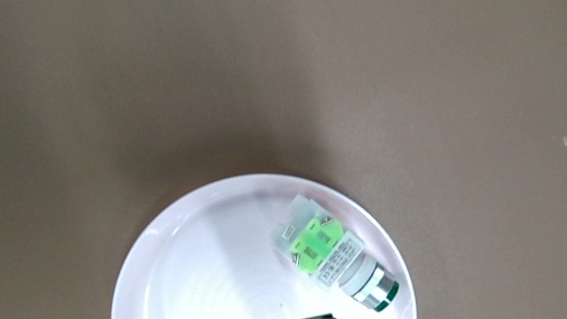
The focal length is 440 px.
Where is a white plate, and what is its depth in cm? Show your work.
Position in the image: (203, 278)
Endpoints: (113, 302), (406, 267)
Size in the image = sqrt((406 - 113)**2 + (302 - 267)**2) = 295 px
Physical size ~ 17.8 cm
Distance from the camera = focal length * physical size / size in the image = 440 * 17.8 / 295 = 26.5 cm
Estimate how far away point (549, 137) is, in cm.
28.3
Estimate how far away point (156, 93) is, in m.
0.266
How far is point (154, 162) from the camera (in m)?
0.269
